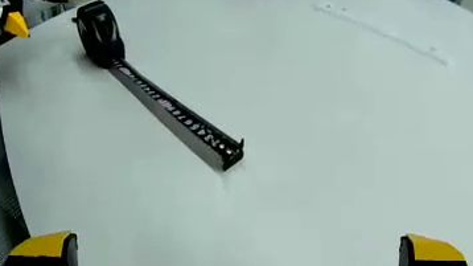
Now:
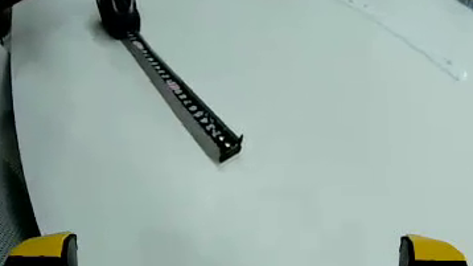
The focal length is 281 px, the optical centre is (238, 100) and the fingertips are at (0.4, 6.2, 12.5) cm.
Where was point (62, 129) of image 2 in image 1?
[55, 156]
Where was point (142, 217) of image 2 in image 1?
[145, 233]
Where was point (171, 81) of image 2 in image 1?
[162, 100]
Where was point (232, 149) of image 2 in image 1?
[234, 155]
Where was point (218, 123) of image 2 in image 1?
[216, 133]
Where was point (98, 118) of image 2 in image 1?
[91, 142]
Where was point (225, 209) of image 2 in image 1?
[233, 215]
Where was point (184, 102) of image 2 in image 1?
[178, 118]
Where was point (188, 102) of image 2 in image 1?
[182, 117]
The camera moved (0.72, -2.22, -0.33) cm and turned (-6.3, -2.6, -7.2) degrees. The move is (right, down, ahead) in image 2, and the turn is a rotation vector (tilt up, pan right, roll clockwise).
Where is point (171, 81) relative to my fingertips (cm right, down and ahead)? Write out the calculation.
Match in image 1: (162, 100)
Lens distortion: small
Corrected for the turn = (162, 100) rotated by (6.3, 2.6, 7.2) degrees = (178, 60)
Disparity in y = 60 - 81 = -21 px
Pixels from centre = 60 - 100 = -40 px
Depth = (focal length · move down - pixels from centre · move ahead) / disparity = (281 · (-2.22) - (-40) · (-0.33)) / (-21) = (-623.82 - 13.2) / (-21) = -637.02 / (-21) = 30.3 cm
Right of the camera ≈ -7.4 cm
Down from the camera ≈ -2.2 cm
Offset = (right, down, depth) - fingertips = (-7.4, -2.2, 30.3) - (0.4, 6.2, 12.5) = (-7.8, -8.4, 17.8) cm
Between the fingers? no
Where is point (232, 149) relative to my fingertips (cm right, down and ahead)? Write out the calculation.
Match in image 1: (234, 155)
Lens distortion: small
Corrected for the turn = (234, 155) rotated by (6.3, 2.6, 7.2) degrees = (242, 123)
Disparity in y = 123 - 149 = -26 px
Pixels from centre = 123 - 100 = 23 px
Depth = (focal length · move down - pixels from centre · move ahead) / disparity = (281 · (-2.22) - 23 · (-0.33)) / (-26) = (-623.82 - (-7.59)) / (-26) = -616.23 / (-26) = 23.7 cm
Right of the camera = (x - centre x) · depth / focal length = (232 - 238) · 23.7 / 281 = -0.5 cm
Down from the camera = (y - centre y) · depth / focal length = (149 - 100) · 23.7 / 281 = 4.1 cm
Offset = (right, down, depth) - fingertips = (-0.5, 4.1, 23.7) - (0.4, 6.2, 12.5) = (-0.9, -2.1, 11.2) cm
Between the fingers? no
